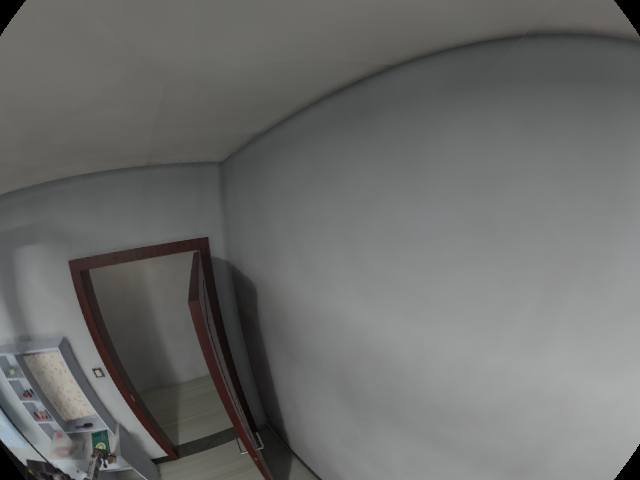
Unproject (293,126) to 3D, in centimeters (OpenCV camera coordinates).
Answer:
(-9.5, -40.6, 74.6)

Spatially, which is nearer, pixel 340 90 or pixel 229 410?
pixel 340 90

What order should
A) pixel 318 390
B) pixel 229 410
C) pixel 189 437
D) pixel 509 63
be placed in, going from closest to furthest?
pixel 509 63 < pixel 229 410 < pixel 318 390 < pixel 189 437

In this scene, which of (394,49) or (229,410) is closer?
(394,49)

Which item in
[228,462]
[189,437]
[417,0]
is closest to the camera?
[417,0]

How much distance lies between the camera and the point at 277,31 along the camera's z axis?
28.7 cm

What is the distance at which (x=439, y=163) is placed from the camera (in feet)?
1.29

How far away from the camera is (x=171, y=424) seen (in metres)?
1.64

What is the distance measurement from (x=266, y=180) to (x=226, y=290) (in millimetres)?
1005

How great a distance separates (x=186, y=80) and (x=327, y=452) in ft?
5.97

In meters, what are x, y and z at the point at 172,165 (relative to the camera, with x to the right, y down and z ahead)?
(-0.969, -0.489, 1.231)

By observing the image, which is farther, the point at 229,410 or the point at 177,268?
the point at 177,268

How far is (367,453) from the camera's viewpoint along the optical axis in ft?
2.25

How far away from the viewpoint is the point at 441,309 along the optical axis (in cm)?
43.2

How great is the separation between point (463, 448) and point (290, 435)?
64.12 inches

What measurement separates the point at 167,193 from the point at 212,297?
792 mm

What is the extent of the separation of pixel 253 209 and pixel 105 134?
0.78 metres

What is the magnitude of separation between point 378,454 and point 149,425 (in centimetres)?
189.5

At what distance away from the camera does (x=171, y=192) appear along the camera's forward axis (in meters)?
1.25

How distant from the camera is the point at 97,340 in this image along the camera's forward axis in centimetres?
91.7

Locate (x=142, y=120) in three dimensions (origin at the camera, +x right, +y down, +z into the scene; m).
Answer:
(-0.587, -0.395, 0.522)

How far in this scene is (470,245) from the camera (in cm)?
37.1

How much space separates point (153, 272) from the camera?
7.134 ft
